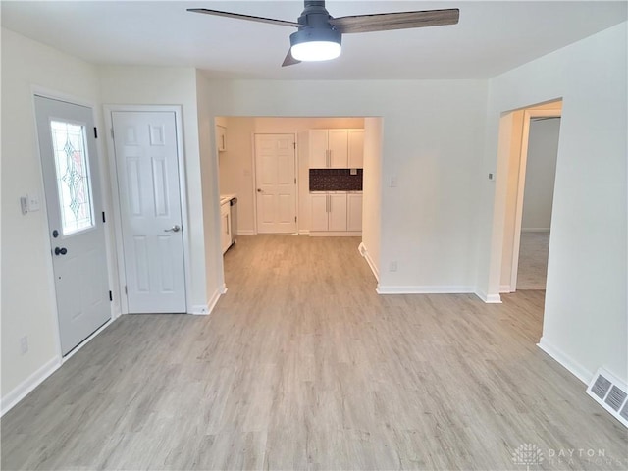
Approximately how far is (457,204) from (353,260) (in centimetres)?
212

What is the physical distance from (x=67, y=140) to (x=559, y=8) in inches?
141

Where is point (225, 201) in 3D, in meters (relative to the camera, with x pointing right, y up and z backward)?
(-1.52, 0.58, -6.62)

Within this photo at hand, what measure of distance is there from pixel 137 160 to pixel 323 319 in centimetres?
238

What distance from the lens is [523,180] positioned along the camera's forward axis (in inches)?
175

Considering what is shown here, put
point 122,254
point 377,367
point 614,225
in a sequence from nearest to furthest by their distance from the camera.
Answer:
1. point 614,225
2. point 377,367
3. point 122,254

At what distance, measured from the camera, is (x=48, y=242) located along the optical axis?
2.87 metres

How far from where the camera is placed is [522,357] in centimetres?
311

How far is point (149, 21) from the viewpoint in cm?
235

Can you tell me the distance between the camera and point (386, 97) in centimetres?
427

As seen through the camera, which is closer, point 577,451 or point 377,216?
point 577,451

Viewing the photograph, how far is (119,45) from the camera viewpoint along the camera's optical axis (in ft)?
9.51

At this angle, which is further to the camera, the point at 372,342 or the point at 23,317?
the point at 372,342

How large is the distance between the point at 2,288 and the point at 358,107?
3.53 m

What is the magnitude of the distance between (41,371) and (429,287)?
3857 mm

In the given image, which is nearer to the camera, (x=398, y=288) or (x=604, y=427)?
(x=604, y=427)

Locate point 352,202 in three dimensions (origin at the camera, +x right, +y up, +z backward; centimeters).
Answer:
(79, 67, -788)

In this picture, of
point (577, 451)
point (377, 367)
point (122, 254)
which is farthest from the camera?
point (122, 254)

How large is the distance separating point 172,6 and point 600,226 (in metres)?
3.02

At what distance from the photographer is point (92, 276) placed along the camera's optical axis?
3.51 meters

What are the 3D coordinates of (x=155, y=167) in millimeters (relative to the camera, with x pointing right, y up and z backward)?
(-1537, 661, -3756)

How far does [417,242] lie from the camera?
4.56 meters

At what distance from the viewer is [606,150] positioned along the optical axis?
256cm
